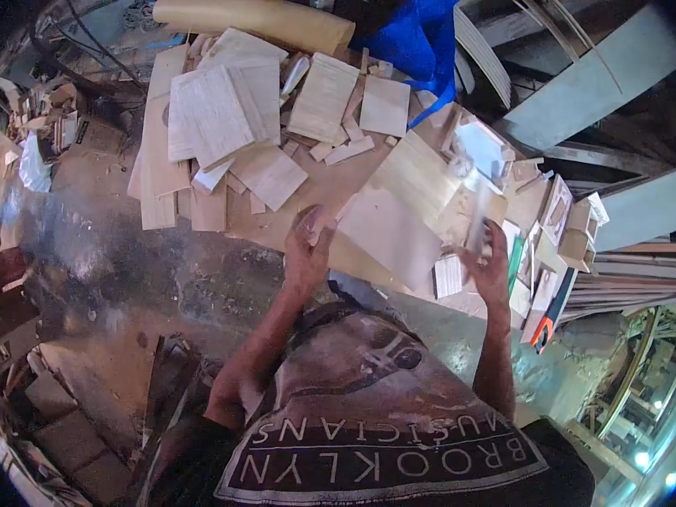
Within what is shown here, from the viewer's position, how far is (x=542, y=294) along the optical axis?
705mm

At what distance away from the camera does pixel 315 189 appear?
1.819 feet

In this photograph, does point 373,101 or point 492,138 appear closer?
point 373,101

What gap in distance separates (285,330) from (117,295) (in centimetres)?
156.3

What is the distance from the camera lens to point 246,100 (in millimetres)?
411

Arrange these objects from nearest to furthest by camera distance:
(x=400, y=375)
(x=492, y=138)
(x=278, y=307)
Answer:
(x=400, y=375) < (x=278, y=307) < (x=492, y=138)

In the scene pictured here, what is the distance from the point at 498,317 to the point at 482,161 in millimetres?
454

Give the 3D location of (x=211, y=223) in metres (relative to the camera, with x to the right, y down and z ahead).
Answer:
(-0.267, -0.063, 0.500)

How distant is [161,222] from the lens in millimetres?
476

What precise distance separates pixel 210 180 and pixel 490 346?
1.977ft

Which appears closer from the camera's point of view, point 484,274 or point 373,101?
point 484,274

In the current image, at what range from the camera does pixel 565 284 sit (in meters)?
0.77

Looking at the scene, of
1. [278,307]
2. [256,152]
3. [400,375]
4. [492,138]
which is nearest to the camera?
[400,375]

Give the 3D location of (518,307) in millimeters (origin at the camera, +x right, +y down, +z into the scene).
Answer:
(609, 179, 707)

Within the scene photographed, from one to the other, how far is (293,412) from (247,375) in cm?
16.4

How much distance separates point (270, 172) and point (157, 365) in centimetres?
158.1

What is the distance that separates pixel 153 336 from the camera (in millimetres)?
1248

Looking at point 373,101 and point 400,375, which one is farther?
point 373,101

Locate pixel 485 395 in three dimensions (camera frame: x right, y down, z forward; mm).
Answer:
(237, 229, 322)

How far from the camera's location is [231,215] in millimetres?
524

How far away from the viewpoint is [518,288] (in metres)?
0.69

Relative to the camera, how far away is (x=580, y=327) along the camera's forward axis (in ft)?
6.13

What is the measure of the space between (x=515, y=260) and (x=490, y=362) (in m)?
0.46
